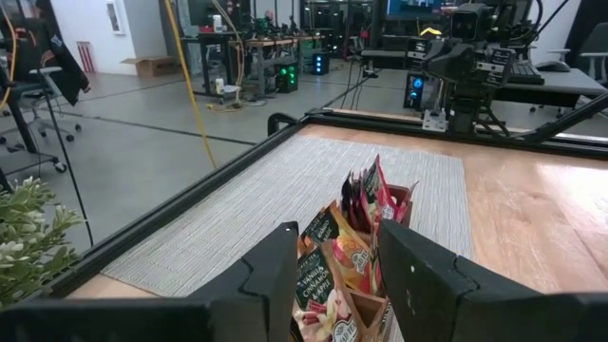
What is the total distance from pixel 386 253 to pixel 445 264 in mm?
26

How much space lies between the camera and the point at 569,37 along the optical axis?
168.60 inches

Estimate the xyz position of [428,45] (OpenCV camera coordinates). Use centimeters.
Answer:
(21.6, -22.8, 54.0)

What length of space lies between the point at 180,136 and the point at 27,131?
119.5cm

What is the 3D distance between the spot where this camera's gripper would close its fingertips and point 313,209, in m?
0.33

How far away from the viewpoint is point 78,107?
13.591 feet

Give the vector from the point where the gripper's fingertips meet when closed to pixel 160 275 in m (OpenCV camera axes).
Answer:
(-0.161, 0.086, 0.205)

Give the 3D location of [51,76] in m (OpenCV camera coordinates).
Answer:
(-2.207, -0.847, 2.632)

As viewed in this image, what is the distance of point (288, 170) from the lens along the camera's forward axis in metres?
0.55

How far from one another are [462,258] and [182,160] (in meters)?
2.79

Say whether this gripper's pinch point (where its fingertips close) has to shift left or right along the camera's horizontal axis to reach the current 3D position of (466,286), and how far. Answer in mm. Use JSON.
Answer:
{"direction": "right", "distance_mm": 21}

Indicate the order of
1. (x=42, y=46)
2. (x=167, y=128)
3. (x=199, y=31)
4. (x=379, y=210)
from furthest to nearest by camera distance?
1. (x=199, y=31)
2. (x=167, y=128)
3. (x=42, y=46)
4. (x=379, y=210)

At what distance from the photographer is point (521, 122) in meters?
1.02

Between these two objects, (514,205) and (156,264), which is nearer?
(156,264)

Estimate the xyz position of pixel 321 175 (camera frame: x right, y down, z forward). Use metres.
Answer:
(0.026, 0.002, 0.532)

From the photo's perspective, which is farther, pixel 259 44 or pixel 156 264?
pixel 259 44

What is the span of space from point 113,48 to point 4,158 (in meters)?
4.09

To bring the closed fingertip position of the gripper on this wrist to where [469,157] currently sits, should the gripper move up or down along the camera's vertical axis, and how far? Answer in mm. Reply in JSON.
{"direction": "up", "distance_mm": 53}

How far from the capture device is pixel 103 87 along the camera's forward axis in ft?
16.63

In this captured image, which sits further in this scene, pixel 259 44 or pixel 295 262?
pixel 259 44

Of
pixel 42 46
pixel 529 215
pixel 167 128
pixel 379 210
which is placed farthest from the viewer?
pixel 167 128

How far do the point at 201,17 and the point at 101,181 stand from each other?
282.6cm

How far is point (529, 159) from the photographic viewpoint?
23.58 inches

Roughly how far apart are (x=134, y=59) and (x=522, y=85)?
20.943 feet

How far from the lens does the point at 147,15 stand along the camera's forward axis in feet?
18.45

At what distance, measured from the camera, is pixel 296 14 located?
5205mm

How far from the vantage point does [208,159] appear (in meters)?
2.66
